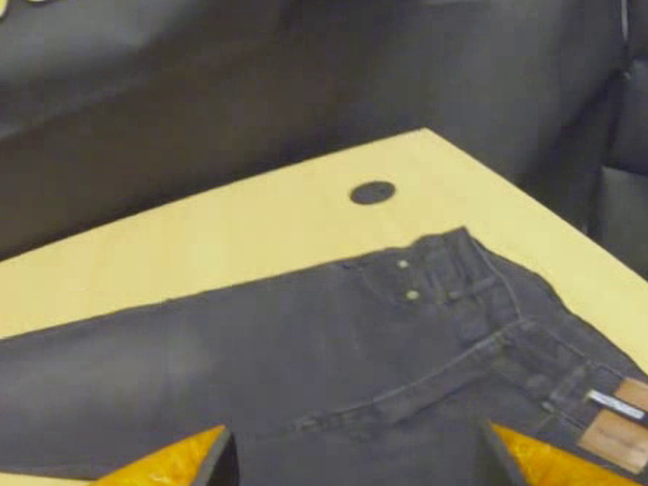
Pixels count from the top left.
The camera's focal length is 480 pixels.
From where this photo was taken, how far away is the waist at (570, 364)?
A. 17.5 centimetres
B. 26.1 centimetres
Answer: B.
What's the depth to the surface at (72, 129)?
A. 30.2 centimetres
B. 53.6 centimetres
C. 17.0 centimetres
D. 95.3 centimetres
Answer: B.
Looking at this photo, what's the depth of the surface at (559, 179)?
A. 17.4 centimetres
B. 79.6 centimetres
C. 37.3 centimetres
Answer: B.
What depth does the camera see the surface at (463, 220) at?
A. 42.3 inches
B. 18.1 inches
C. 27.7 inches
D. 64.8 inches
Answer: B.
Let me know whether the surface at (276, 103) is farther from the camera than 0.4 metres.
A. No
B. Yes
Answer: B.
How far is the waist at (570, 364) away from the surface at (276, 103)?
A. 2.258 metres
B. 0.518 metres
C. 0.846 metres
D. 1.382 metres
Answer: B.
